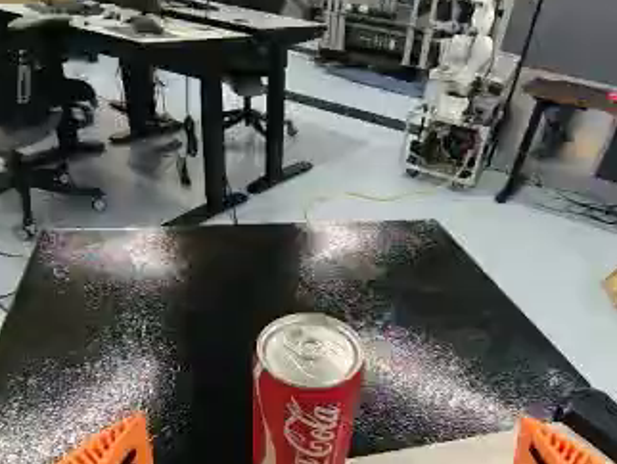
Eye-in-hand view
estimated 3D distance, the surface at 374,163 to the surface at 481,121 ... 0.73 m.
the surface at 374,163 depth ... 3.29 m.
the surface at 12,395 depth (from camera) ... 0.31 m.
